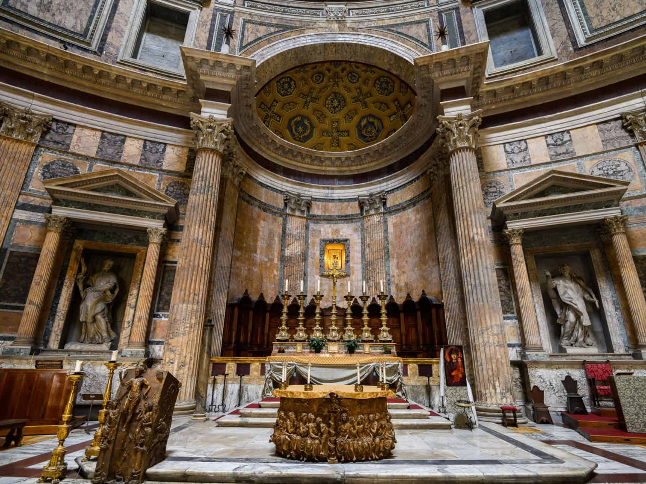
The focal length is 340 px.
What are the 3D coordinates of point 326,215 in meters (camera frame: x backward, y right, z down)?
(-15.99, 0.18, -1.25)

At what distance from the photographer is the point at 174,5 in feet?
46.8

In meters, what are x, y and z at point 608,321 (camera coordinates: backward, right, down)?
(-9.08, 7.81, 2.19)

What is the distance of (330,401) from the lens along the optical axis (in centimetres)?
430

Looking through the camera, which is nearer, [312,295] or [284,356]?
[284,356]

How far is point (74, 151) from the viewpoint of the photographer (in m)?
11.0

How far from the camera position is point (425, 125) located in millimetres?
12778

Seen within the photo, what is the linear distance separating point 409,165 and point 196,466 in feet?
42.0

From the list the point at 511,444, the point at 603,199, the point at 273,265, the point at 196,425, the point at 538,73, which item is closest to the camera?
the point at 511,444

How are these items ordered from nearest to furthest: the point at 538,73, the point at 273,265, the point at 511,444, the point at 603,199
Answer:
the point at 511,444
the point at 603,199
the point at 538,73
the point at 273,265

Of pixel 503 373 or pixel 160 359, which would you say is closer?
pixel 503 373

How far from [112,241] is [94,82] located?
5617 mm

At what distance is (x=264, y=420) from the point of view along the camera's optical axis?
641 centimetres

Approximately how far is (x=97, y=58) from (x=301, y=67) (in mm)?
7794

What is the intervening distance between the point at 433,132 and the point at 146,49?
11.9 meters

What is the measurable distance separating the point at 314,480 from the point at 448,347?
14.6 ft

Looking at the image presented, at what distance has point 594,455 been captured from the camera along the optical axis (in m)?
4.97

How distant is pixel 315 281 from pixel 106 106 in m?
10.0

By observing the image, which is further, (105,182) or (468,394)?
(105,182)

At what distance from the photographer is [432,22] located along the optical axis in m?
14.0

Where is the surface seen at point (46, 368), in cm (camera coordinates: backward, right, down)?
(-696, -560, 258)

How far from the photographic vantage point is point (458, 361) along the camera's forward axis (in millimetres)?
6985

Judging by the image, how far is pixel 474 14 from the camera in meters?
13.6
